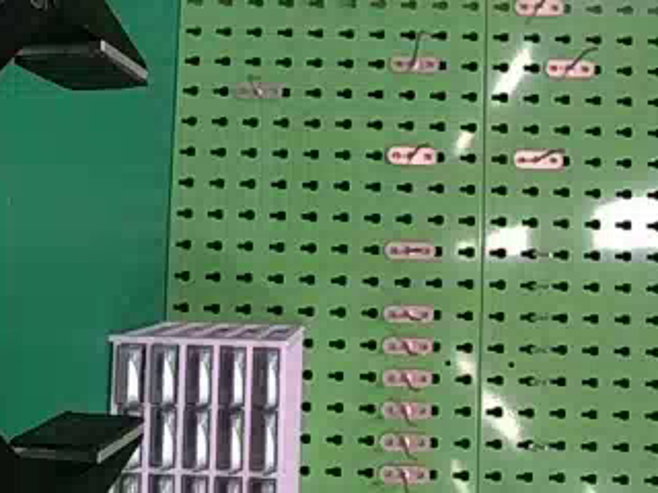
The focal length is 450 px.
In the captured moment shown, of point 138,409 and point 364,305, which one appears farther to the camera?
point 364,305

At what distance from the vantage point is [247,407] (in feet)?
1.801

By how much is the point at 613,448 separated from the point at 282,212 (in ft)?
2.166

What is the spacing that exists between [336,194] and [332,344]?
240 millimetres

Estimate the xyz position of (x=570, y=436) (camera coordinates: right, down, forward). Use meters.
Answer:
(0.378, 0.298, 0.664)

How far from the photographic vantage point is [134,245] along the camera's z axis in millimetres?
624

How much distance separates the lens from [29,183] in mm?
438

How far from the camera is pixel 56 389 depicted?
47.9cm

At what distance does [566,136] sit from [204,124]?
57.8 cm

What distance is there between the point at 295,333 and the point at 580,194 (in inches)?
19.45

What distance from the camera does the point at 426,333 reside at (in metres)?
0.688

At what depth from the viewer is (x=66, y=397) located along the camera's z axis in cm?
49.5

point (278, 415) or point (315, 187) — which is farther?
point (315, 187)

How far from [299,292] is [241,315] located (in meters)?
0.098

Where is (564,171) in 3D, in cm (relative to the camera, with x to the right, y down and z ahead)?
(37.4, -11.9, 67.9)

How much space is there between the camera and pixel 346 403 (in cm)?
69.3

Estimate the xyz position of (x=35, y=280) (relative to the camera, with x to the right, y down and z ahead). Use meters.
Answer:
(-0.284, 0.033, 0.448)

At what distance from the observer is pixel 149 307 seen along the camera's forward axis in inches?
26.22

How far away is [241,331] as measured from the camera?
0.632 metres

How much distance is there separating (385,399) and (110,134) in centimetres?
53.5

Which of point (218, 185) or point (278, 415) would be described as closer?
point (278, 415)
